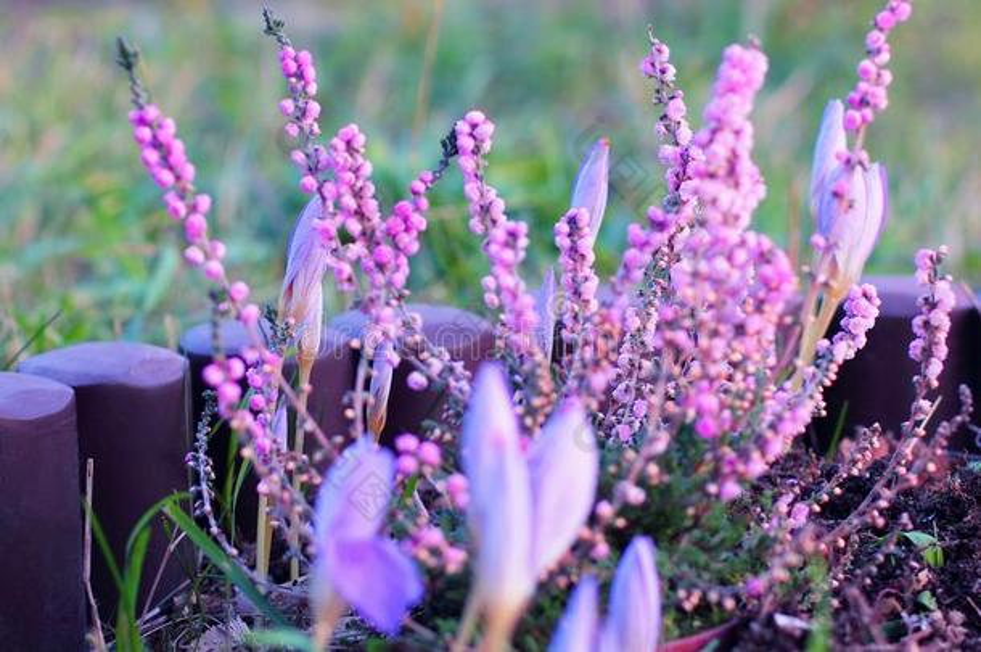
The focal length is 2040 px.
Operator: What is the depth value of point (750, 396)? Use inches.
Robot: 23.6
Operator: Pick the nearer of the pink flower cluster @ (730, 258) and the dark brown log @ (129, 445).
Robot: pink flower cluster
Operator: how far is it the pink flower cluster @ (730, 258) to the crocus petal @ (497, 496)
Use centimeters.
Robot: 12.9
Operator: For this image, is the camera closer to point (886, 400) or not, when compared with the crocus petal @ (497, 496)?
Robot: no
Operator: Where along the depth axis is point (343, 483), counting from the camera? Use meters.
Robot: 0.547
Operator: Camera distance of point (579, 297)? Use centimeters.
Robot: 66.4
